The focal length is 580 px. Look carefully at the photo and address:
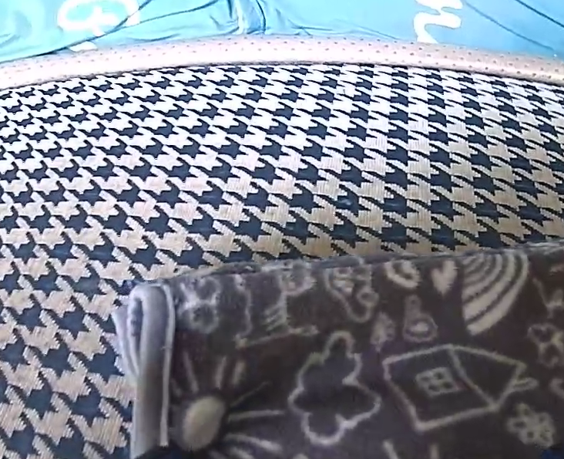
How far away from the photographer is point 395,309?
0.20 meters

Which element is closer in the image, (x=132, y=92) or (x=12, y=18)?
(x=132, y=92)

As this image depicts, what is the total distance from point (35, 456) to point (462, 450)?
163mm

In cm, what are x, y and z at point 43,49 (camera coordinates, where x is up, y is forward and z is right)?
(16.8, 47.7, -22.0)

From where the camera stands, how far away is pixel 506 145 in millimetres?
337

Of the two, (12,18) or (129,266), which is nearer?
(129,266)

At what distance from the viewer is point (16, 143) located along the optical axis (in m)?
0.38

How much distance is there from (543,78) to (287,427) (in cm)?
36.8

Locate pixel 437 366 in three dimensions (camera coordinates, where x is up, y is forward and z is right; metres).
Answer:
(-0.047, 0.189, 0.053)

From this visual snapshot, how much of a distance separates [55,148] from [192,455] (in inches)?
11.15

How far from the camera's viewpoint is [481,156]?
1.082ft

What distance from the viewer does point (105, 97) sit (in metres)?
0.42

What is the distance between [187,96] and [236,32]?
0.09 m

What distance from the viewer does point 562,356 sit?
18.8 cm

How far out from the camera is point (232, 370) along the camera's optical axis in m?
0.17

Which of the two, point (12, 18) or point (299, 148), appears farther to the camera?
point (12, 18)

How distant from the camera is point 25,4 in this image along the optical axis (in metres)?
0.47

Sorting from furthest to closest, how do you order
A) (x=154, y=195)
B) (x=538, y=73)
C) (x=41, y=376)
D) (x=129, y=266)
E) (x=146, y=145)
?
(x=538, y=73) → (x=146, y=145) → (x=154, y=195) → (x=129, y=266) → (x=41, y=376)

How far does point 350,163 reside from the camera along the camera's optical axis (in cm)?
33.0

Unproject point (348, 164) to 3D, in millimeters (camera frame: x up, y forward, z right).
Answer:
(38, 329, 38)

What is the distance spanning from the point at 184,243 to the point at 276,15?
0.24m

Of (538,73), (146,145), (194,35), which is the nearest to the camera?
(146,145)

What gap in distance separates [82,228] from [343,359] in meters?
0.18
